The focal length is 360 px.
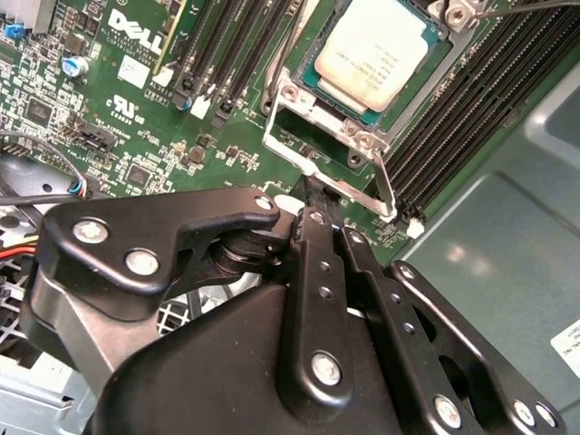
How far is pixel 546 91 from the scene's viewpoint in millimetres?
185

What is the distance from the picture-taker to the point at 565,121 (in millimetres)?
175

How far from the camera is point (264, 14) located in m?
0.165

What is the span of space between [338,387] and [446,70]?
0.171 metres

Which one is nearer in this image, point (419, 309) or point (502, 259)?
point (419, 309)

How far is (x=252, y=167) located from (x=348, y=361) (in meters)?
0.152

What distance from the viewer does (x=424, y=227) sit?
0.731ft

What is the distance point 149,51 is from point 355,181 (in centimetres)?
12.8

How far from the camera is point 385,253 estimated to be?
0.236 metres

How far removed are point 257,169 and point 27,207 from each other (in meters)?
0.131

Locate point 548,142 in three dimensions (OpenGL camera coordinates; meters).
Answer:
(0.128, 0.036, -0.174)

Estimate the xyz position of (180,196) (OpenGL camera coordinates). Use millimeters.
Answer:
(-29, 5, -95)

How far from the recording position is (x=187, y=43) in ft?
0.545

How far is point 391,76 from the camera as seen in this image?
0.566ft

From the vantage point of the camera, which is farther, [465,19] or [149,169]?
[149,169]

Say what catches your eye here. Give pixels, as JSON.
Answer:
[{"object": "cpu cover", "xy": [276, 127]}]

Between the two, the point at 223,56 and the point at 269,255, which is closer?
the point at 269,255

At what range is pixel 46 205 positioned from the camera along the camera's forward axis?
21.7cm
